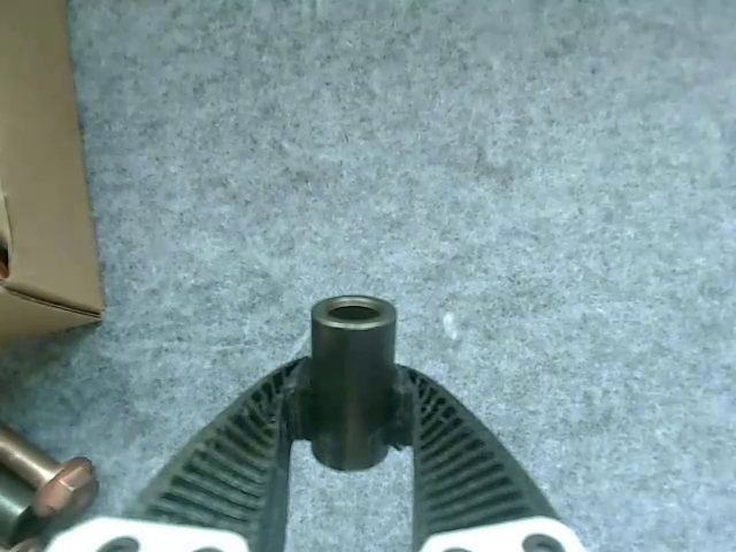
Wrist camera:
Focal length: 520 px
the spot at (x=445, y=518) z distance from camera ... 8 cm
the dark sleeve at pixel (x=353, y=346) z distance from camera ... 10 cm
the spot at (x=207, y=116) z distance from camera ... 21 cm
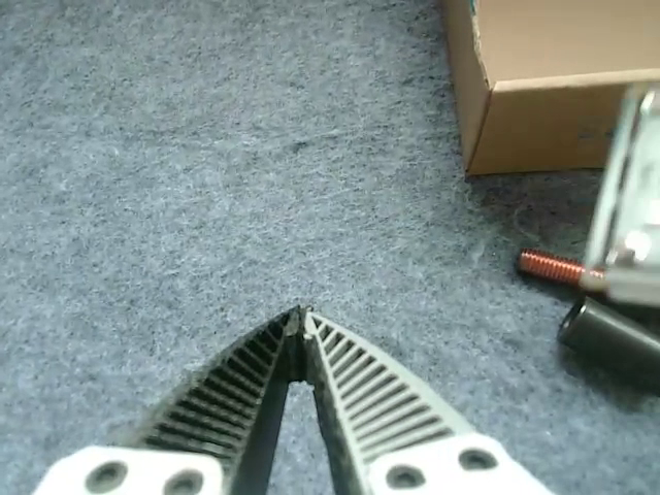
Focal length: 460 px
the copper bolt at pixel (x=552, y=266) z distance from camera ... 16 cm
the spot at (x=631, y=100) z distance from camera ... 14 cm
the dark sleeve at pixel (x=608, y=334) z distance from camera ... 15 cm
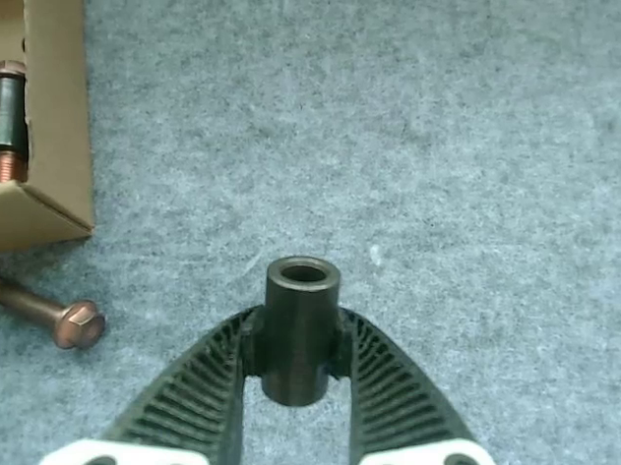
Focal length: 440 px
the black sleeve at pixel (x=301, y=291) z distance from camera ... 10 cm
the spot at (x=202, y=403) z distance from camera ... 9 cm
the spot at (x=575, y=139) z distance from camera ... 21 cm
